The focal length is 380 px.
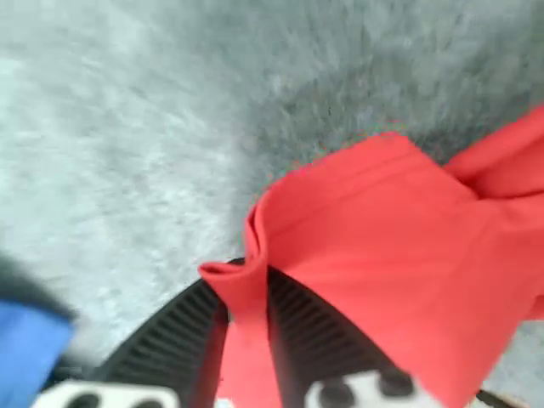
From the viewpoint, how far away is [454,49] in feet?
0.51

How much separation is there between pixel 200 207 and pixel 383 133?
0.09 metres

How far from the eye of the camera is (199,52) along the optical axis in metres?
0.15

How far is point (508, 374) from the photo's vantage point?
23.3 cm

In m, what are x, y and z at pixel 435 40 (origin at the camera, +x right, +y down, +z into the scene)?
(0.065, -0.065, 0.152)

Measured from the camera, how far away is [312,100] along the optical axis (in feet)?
0.53

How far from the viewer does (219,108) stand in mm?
161

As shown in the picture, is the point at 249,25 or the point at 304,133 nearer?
the point at 249,25

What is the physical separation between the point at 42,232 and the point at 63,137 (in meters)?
0.05

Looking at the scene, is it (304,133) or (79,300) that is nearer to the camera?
(304,133)

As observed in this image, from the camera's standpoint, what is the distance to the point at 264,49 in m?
0.15

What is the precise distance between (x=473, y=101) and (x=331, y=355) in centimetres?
13.1

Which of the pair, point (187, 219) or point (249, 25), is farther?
point (187, 219)

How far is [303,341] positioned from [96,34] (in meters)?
0.13

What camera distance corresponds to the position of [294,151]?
171 millimetres

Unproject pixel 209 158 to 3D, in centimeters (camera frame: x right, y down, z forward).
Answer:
(-2.7, -2.1, 17.1)

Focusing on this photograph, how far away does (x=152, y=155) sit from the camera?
0.554ft

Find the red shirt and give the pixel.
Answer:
[399,229]
